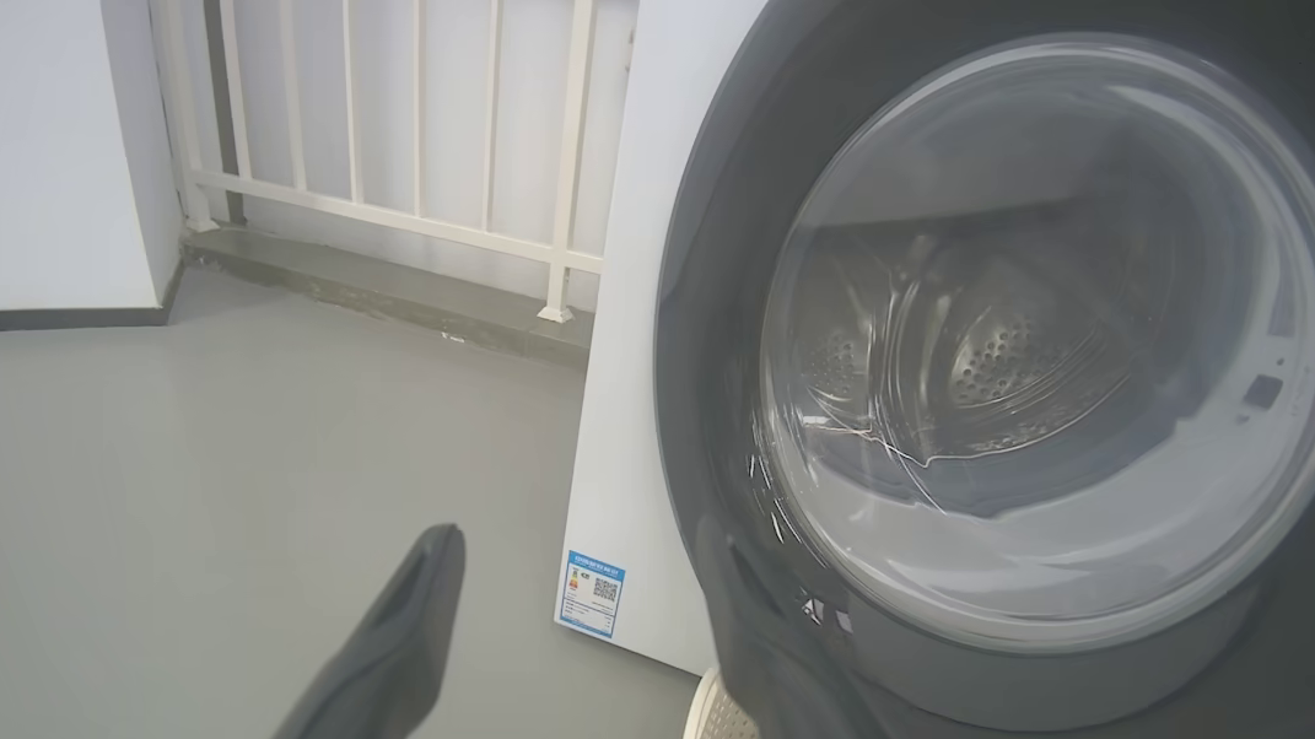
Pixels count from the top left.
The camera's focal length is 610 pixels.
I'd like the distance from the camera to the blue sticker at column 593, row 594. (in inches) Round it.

about 26 inches

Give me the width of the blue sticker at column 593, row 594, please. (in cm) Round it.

about 7 centimeters

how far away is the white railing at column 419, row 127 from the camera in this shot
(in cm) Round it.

about 121 centimeters

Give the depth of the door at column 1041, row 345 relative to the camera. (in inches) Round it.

about 18 inches

